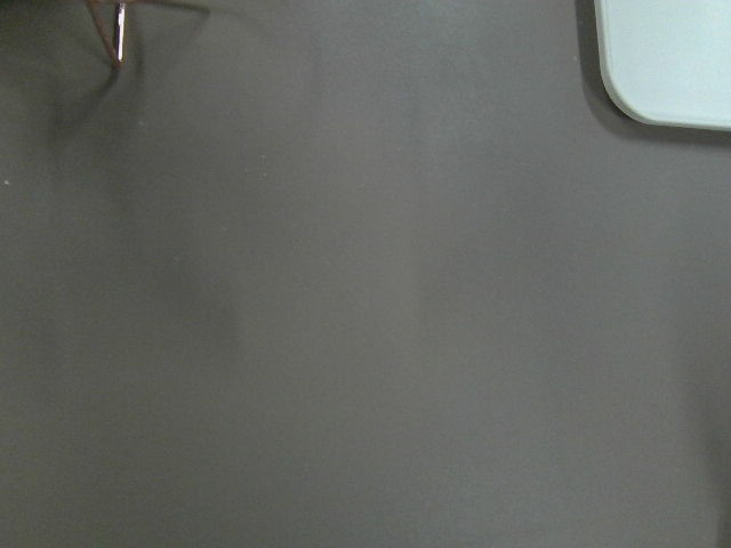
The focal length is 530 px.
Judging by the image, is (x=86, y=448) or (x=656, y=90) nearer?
(x=86, y=448)

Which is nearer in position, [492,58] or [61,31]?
[61,31]

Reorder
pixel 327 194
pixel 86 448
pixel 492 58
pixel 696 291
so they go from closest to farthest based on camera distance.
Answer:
pixel 86 448, pixel 327 194, pixel 492 58, pixel 696 291

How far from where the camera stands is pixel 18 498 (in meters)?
0.225

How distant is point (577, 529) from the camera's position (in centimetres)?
29.4

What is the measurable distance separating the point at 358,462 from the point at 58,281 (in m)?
0.164

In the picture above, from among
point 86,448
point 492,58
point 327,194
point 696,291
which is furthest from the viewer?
point 696,291

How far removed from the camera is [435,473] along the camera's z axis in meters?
0.275

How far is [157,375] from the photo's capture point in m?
0.244

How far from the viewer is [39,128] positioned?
24.1cm

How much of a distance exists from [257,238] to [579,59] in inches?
8.95

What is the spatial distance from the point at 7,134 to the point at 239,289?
12.4 cm

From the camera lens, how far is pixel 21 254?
0.768 feet

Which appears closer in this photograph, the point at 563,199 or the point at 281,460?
the point at 281,460

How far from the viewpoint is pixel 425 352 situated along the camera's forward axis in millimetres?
281

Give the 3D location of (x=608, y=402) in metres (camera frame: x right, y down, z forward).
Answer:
(0.140, 0.073, 0.307)

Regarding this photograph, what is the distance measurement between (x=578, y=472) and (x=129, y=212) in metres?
0.273

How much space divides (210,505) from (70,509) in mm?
59

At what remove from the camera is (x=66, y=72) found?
24.7 cm

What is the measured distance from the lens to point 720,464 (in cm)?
32.4

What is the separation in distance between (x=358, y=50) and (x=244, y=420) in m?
0.201

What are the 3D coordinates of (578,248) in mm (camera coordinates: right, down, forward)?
(125, -17, 313)

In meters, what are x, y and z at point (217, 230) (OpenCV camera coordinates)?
(-0.072, -0.023, 0.258)
